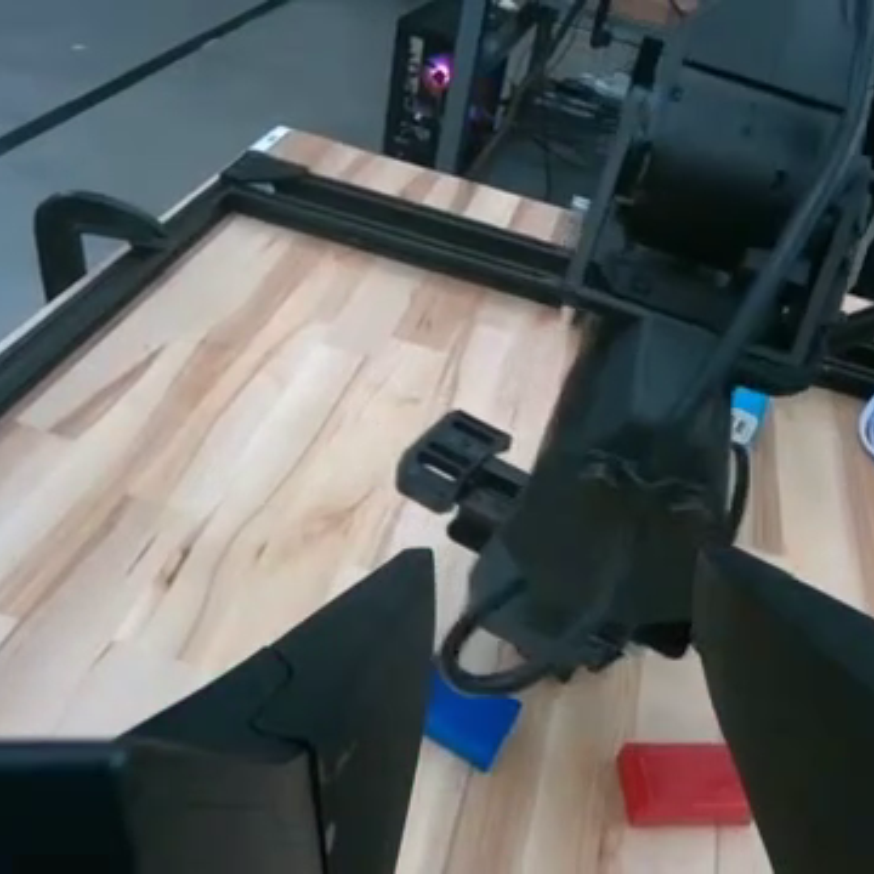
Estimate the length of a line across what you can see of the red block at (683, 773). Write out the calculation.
Real size ≈ 3.6 cm
Edges: (683, 745), (685, 825)
Size in the image = sqrt((685 - 683)^2 + (825 - 745)^2) = 80 px
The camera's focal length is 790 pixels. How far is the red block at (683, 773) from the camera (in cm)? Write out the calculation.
Depth = focal length * real size / size in the image = 790 * 3.6 / 80 = 35.5 cm
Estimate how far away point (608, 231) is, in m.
0.254
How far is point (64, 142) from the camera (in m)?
2.353
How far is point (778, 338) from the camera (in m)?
0.240
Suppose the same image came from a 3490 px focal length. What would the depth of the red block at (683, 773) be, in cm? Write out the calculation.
Depth = focal length * real size / size in the image = 3490 * 3.6 / 80 = 157.1 cm
